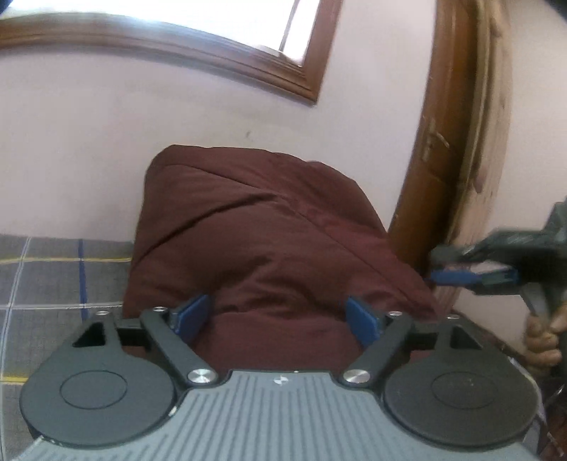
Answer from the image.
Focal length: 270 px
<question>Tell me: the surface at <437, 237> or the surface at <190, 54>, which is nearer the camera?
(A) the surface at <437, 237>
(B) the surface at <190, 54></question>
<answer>(B)</answer>
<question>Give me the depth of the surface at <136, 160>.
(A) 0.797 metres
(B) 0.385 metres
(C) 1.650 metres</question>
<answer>(B)</answer>
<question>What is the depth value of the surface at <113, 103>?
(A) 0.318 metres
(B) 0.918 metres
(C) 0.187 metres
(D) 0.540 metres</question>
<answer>(A)</answer>
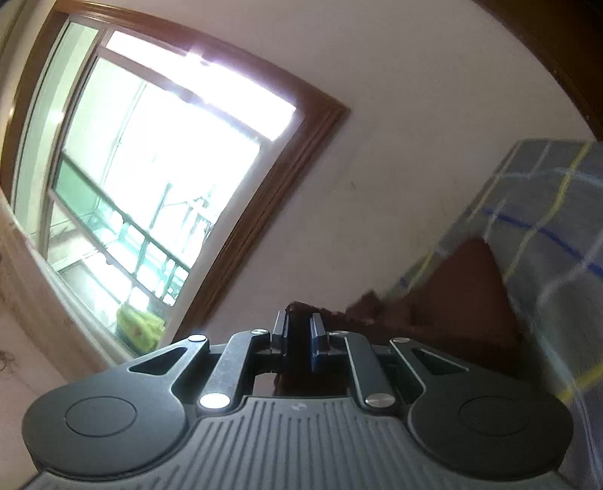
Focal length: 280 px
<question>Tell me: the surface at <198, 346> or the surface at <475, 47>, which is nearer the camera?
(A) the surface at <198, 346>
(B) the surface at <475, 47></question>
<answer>(A)</answer>
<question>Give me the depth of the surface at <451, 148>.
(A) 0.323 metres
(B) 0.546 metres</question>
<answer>(B)</answer>
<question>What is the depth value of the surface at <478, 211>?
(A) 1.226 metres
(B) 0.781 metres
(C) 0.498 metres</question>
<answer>(C)</answer>
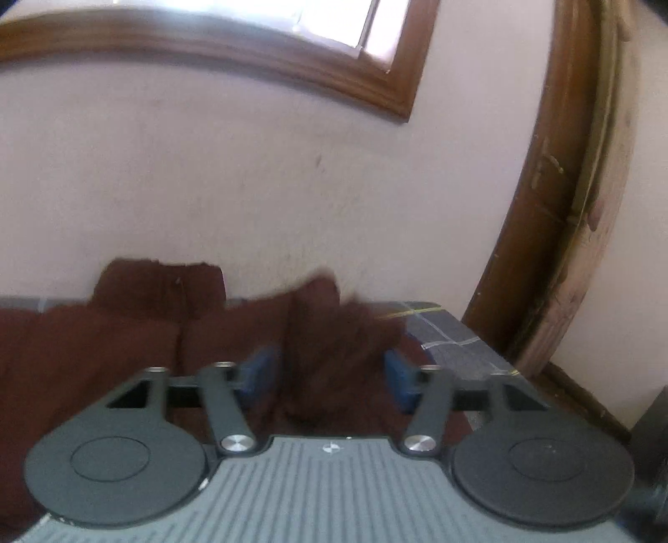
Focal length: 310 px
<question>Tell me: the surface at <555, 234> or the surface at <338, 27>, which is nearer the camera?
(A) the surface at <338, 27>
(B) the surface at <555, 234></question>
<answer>(A)</answer>
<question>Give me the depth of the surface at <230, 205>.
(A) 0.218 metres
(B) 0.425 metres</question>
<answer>(B)</answer>
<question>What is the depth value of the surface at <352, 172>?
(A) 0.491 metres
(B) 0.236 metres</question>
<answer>(A)</answer>
